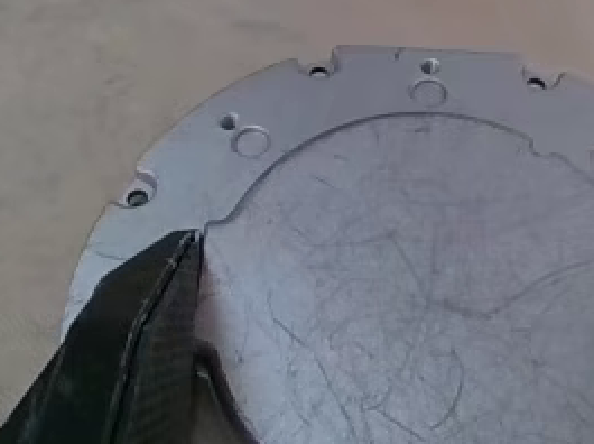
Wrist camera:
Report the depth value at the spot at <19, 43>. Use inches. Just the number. 7.1
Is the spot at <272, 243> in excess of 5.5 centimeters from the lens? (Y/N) Y.
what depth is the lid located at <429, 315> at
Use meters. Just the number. 0.102
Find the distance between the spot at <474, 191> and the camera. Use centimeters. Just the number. 10.9
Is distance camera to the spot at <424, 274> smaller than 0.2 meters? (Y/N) Y.
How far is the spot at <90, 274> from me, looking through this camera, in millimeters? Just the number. 111
